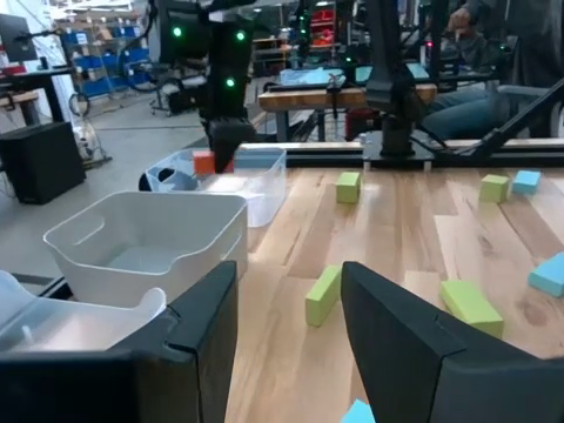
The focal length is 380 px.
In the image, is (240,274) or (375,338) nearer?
(375,338)

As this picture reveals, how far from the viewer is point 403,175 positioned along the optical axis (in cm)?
67.8

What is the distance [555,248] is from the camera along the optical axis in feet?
1.428

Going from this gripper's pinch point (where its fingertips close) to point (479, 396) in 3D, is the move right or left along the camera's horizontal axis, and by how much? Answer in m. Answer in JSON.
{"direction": "right", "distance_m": 0.021}

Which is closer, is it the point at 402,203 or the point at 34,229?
the point at 402,203

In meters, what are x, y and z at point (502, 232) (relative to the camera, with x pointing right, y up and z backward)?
(0.270, -0.025, -0.479)

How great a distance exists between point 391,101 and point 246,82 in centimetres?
29.5

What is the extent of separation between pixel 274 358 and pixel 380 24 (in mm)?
556

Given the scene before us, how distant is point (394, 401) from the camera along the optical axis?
7.5cm

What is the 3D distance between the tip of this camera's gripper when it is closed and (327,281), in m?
0.259

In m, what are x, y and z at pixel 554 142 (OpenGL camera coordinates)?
(0.495, 0.125, -0.712)

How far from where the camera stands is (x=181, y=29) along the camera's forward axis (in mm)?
432

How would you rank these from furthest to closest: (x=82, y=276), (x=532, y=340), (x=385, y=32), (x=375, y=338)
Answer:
(x=385, y=32), (x=82, y=276), (x=532, y=340), (x=375, y=338)

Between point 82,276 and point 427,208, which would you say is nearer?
point 82,276

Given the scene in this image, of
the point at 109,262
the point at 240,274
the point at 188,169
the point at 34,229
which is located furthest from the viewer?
the point at 34,229

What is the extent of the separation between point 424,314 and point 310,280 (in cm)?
34.4

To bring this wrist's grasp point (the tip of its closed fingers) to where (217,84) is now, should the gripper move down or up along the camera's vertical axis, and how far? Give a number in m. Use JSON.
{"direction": "up", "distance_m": 0.182}

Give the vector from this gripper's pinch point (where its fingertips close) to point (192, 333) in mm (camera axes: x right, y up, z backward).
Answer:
(-21, -1, 45)

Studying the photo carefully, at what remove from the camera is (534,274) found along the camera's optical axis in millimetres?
374

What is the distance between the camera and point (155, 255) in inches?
19.24

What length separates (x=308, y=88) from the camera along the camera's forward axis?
1.830 m

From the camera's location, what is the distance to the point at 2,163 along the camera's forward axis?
2.930m

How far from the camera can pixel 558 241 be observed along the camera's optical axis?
45.0 cm

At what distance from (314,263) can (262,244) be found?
0.081 metres

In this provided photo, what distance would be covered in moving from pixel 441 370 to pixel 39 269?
249.8 centimetres

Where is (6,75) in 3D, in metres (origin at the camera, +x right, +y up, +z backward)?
(-2.458, 1.210, -3.259)

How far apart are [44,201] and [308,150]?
2.997 m
